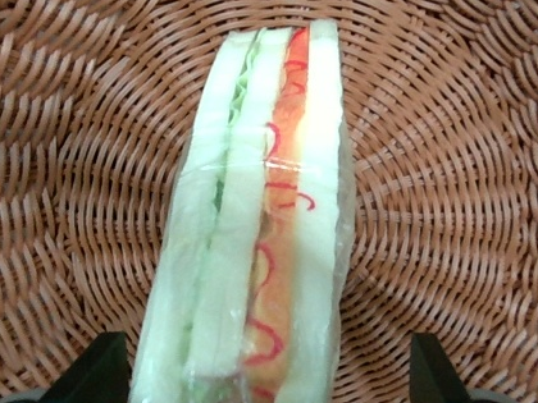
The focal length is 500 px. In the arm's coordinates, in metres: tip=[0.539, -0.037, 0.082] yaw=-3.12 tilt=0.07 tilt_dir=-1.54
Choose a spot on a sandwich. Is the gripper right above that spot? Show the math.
Sandwich: at (261, 241)
Going straight down, the gripper lands at: (272, 342)
Offset right in the picture ≈ 0.000 m
Offset up in the picture ≈ 0.040 m
Picture right, in the arm's axes = (cos(yaw), sin(yaw)) = (cos(-3.12), sin(-3.12)) = (-1.000, -0.022)
Picture up, in the arm's axes = (-sin(yaw), cos(yaw)) = (0.022, -1.000)
Move = offset right * picture right + offset up * picture up = 0.000 * (-1.000, -0.022) + 0.040 * (0.022, -1.000) = (0.001, -0.040) m
New position = tip + move = (0.539, -0.037) + (0.001, -0.040) = (0.540, -0.077) m
Length of the move = sqrt(0.001^2 + (-0.040)^2) = 0.040 m
Lined up (within 0.02 m)? 0.040 >= 0.02, so no
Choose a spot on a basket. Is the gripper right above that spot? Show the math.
Basket: at (511, 126)
Going straight down, the gripper lands at: (272, 342)
Offset right in the picture ≈ 0.104 m
Offset up in the picture ≈ 0.071 m
Picture right, in the arm's axes = (cos(yaw), sin(yaw)) = (cos(-3.12), sin(-3.12)) = (-1.000, -0.022)
Picture up, in the arm's axes = (-sin(yaw), cos(yaw)) = (0.022, -1.000)
Move = offset right * picture right + offset up * picture up = 0.104 * (-1.000, -0.022) + 0.071 * (0.022, -1.000) = (-0.102, -0.073) m
New position = tip + move = (0.539, -0.037) + (-0.102, -0.073) = (0.437, -0.110) m
Length of the move = sqrt((-0.102)^2 + (-0.073)^2) = 0.125 m
Lined up (within 0.02 m)? 0.125 >= 0.02, so no
